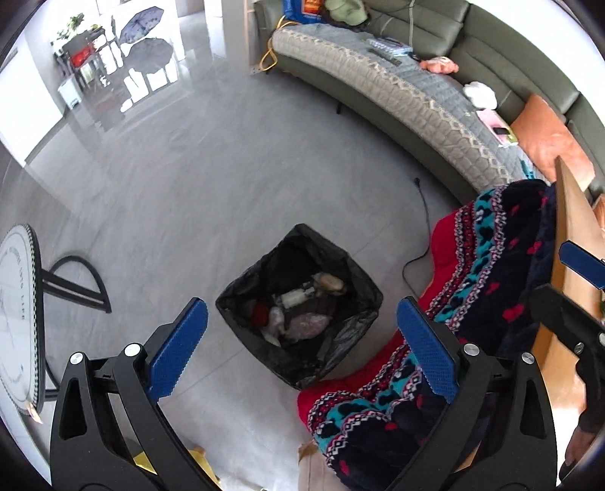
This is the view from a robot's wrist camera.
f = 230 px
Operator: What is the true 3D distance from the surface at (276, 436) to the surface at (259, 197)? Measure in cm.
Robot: 90.0cm
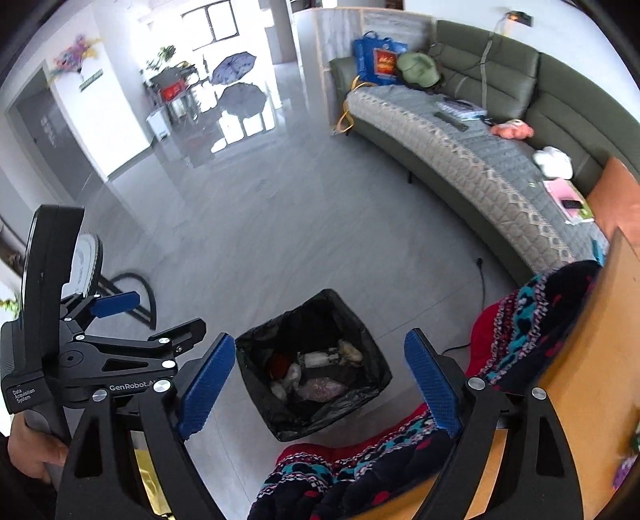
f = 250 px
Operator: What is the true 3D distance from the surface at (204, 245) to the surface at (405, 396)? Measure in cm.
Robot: 112.5cm
